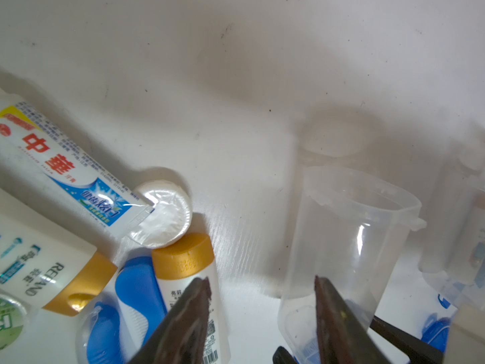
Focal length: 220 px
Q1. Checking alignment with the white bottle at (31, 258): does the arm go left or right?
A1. left

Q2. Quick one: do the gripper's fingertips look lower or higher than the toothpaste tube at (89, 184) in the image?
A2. lower

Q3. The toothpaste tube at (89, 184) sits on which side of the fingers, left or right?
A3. left

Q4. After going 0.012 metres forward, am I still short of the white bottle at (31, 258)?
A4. yep

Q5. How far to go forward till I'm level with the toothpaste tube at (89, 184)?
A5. 5.0 centimetres

